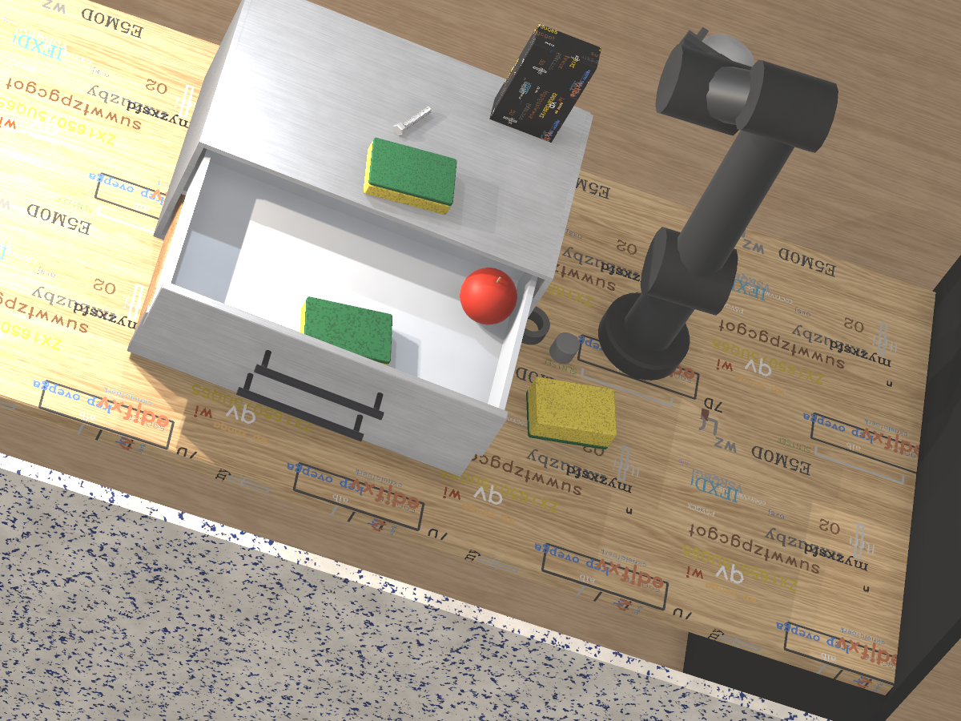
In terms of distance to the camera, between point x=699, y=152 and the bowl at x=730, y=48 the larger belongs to point x=699, y=152.
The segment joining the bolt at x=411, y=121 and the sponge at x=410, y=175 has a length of 0.1 meters.
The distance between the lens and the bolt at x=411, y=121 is 5.2 meters.
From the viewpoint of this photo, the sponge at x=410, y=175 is 5.1 meters away.
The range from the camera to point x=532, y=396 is 5.3 meters.
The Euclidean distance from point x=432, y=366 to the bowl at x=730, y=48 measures 0.6 meters.
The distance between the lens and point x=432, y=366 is 5.1 meters.
